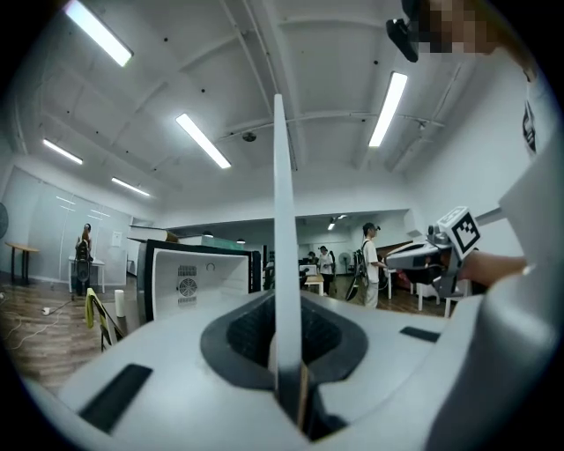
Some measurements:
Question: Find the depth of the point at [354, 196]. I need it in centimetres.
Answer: approx. 285.0 centimetres

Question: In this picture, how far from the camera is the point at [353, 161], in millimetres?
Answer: approx. 2927 millimetres

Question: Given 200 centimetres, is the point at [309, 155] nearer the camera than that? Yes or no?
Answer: no

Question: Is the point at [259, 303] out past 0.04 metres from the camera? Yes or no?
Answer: yes

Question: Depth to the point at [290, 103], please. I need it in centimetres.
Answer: approx. 156.2 centimetres

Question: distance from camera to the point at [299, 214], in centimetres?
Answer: approx. 313.7 centimetres

